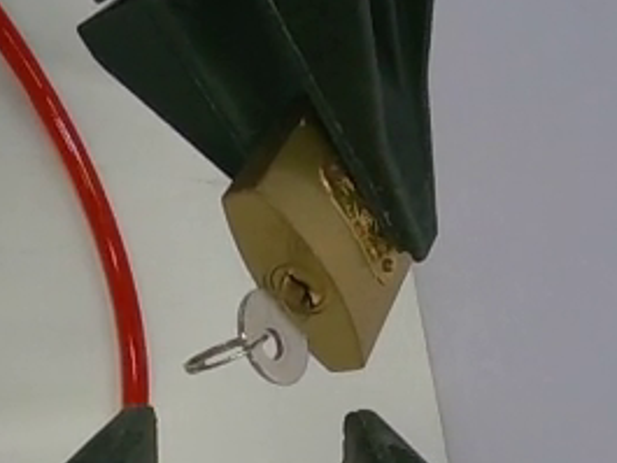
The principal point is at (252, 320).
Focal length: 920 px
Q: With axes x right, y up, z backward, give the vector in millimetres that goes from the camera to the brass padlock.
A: (11, 16, -175)
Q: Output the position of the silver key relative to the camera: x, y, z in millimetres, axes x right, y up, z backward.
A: (3, -4, -179)
